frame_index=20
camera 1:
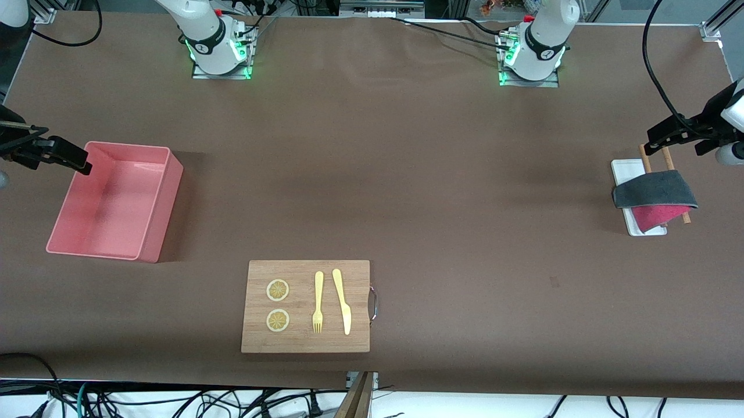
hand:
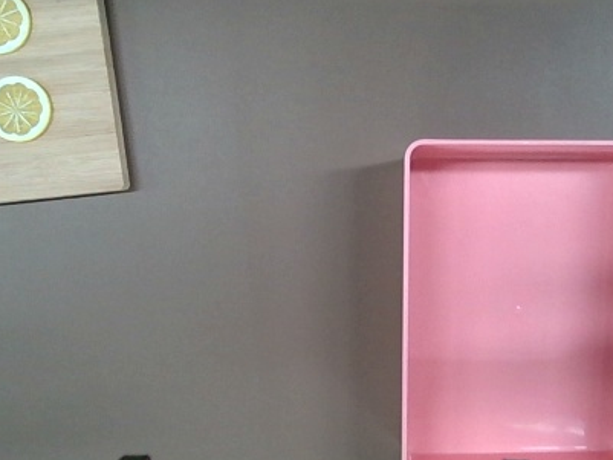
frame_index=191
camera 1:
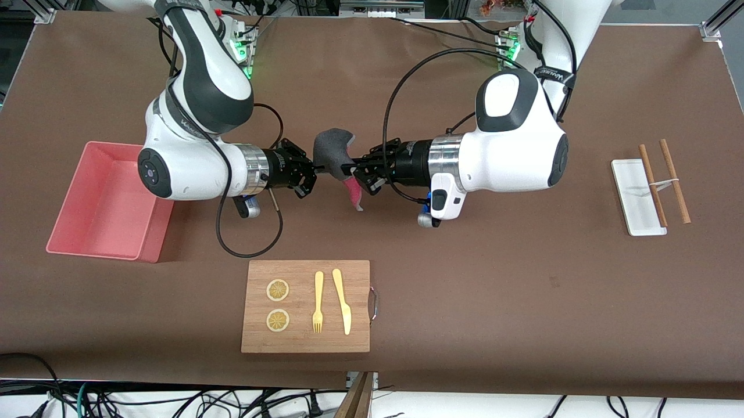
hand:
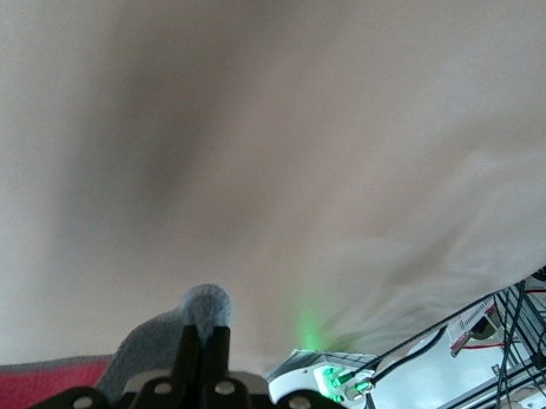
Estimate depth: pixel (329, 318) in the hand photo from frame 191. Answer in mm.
783 mm from the camera.
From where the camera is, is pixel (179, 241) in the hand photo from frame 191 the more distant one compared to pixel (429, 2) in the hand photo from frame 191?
Yes
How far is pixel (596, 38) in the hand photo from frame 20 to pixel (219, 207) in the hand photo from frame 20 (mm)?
Best guess: 392 mm.
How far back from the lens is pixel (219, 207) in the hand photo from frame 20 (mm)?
Looks like 581 mm.
